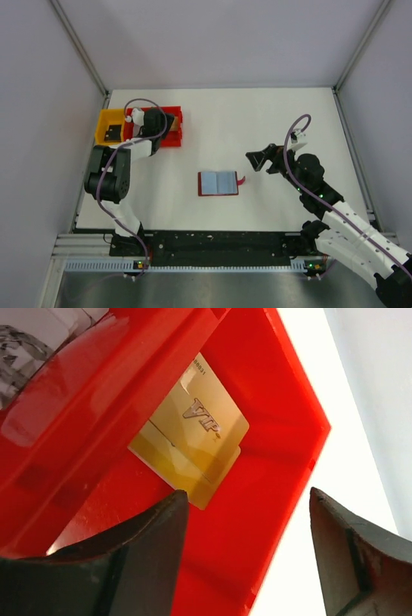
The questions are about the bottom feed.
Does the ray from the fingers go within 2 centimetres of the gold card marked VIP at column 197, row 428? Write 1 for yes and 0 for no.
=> 0
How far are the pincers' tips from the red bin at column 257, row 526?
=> My estimate: 3.6 centimetres.
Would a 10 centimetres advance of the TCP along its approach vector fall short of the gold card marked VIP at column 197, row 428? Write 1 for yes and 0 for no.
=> 0
